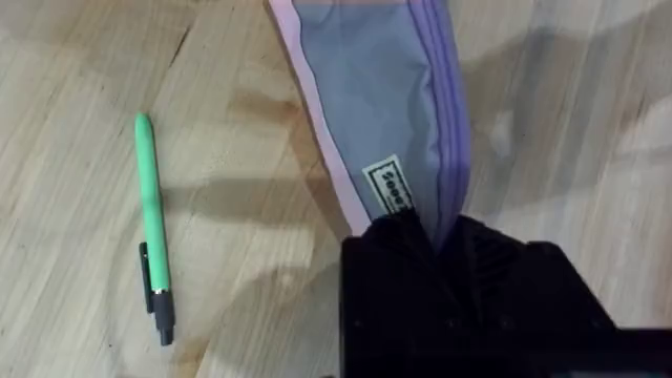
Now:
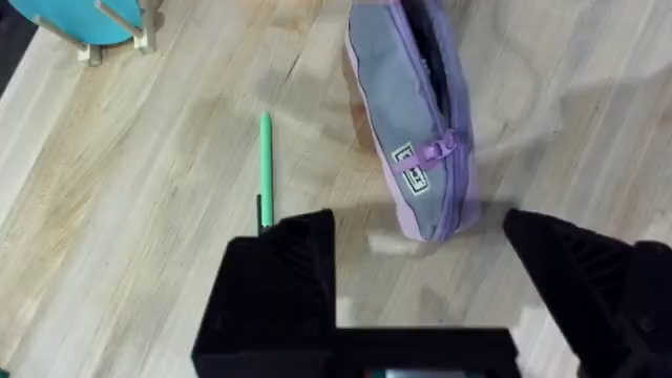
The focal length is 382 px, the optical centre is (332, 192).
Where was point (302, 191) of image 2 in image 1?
[213, 230]
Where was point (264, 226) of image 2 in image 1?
[155, 290]
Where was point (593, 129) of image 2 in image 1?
[562, 130]
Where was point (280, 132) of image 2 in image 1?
[170, 143]
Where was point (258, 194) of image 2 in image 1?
[142, 241]
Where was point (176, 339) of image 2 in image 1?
out of view
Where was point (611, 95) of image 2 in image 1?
[576, 90]
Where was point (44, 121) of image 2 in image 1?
out of view
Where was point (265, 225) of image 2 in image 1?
[157, 288]
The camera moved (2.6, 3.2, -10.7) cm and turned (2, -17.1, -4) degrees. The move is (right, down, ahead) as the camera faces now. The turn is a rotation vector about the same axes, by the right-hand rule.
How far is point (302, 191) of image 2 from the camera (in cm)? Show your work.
Same point in image 1: (213, 230)
Lens distortion: small
With the camera's turn undone = (213, 230) rotated by (-2, 17.1, 4) degrees = (328, 237)
Parallax in y = 237 − 191 = 46 px
Pixels from centre = 237 − 192 = 45 px
Depth = (focal length × move down − pixels from centre × move ahead) / parallax = (382 × 3.2 − 45 × (-10.7)) / 46 = (1222.4 − (-481.5)) / 46 = 1703.9 / 46 = 37.0 cm
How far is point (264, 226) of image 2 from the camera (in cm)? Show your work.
Same point in image 1: (155, 290)
Lens distortion: small
With the camera's turn undone = (155, 290) rotated by (-2, 17.1, 4) degrees = (273, 287)
Parallax in y = 287 − 226 = 61 px
Pixels from centre = 287 − 192 = 95 px
Depth = (focal length × move down − pixels from centre × move ahead) / parallax = (382 × 3.2 − 95 × (-10.7)) / 61 = (1222.4 − (-1016.5)) / 61 = 2238.9 / 61 = 36.7 cm
